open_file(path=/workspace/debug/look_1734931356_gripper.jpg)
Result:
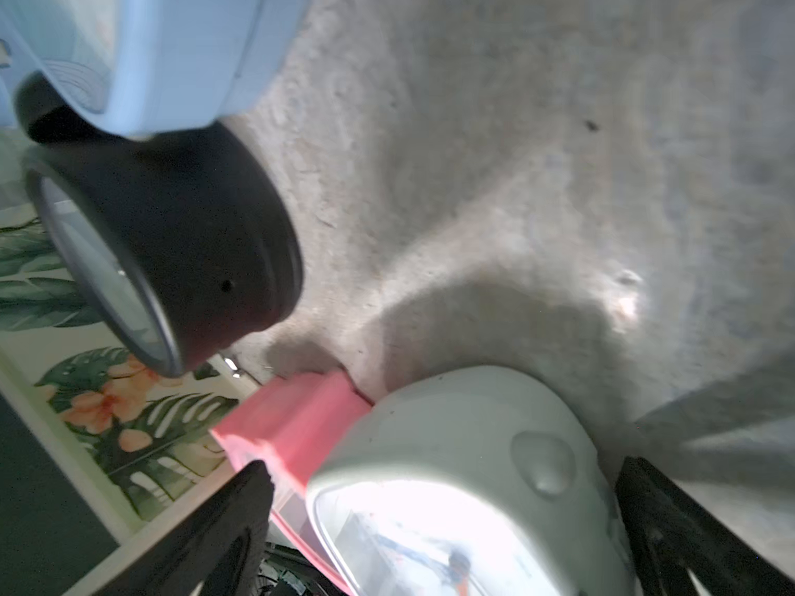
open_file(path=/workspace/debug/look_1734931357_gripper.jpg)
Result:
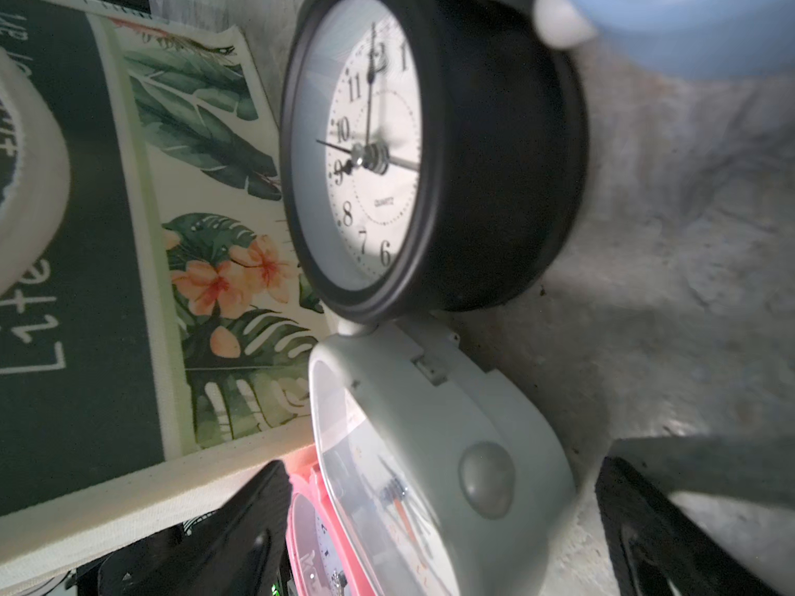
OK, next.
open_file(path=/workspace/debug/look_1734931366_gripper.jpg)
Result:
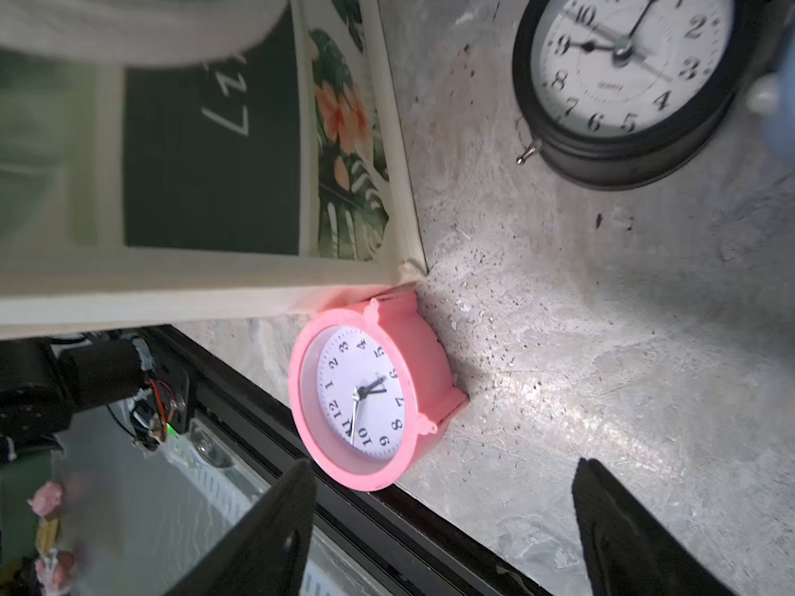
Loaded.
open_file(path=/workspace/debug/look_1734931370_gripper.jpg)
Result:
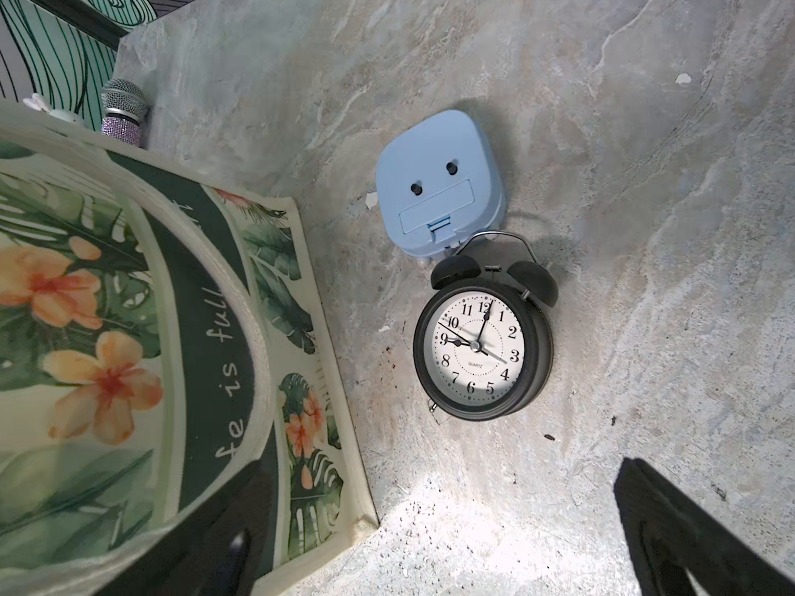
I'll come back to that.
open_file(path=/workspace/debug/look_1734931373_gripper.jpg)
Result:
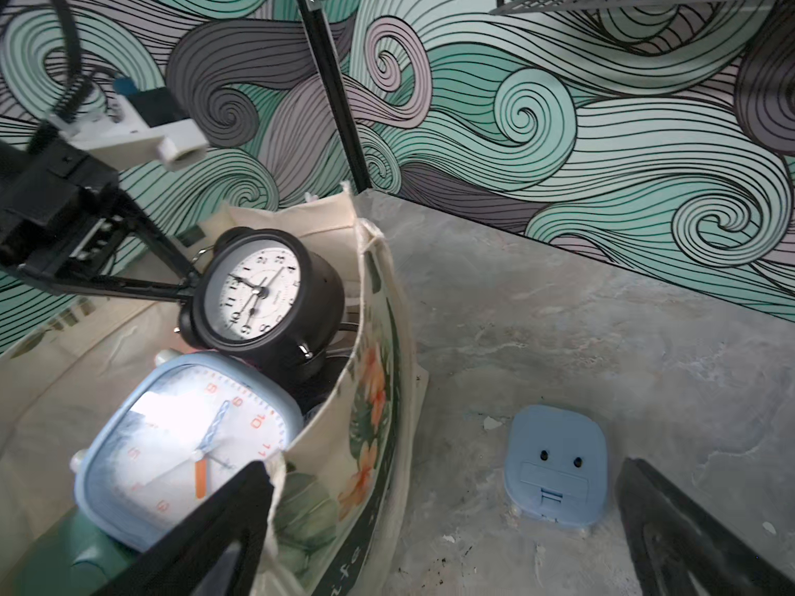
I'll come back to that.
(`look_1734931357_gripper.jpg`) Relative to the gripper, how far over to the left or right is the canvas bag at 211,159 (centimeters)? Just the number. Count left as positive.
12.9
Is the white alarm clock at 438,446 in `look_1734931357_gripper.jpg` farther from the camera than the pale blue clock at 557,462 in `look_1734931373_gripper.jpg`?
No
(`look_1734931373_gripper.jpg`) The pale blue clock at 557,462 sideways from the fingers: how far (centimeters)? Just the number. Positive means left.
-10.8
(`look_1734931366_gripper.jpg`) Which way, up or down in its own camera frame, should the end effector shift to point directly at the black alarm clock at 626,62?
up
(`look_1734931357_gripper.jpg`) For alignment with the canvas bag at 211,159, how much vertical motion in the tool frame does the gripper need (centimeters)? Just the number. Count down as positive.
-5.7
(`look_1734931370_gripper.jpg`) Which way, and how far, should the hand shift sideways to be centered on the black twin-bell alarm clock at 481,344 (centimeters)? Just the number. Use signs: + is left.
-2.7
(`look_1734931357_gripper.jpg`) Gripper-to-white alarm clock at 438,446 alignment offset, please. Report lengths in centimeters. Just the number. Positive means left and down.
[0.1, -1.9]
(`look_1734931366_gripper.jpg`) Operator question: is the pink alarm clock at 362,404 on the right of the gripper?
No
